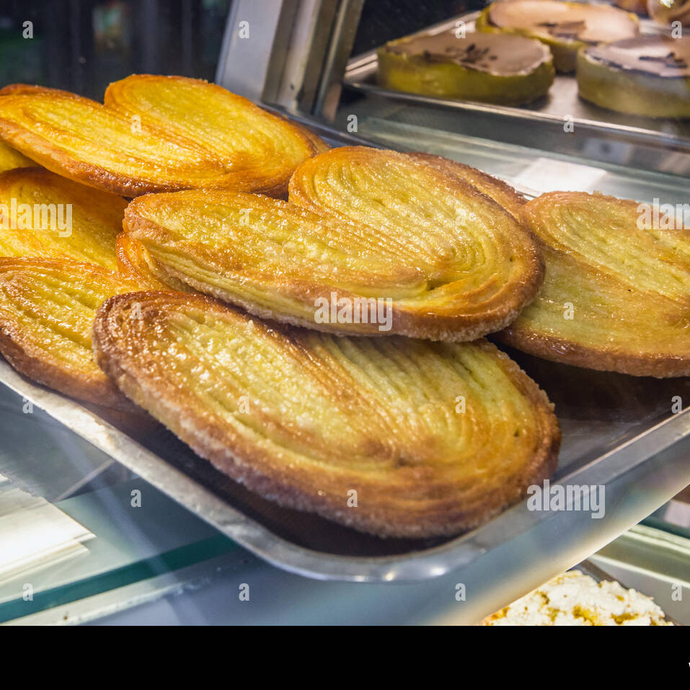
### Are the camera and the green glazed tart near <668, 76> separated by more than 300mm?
yes

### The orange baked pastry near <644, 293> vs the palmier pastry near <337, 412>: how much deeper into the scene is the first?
By about 59mm.

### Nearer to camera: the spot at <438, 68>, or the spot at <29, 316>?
The spot at <29, 316>, it seems.

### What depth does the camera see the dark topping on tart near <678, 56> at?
Looks like 592mm.

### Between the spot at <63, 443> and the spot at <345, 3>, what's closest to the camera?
The spot at <63, 443>.

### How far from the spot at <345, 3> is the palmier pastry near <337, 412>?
Close to 291mm.

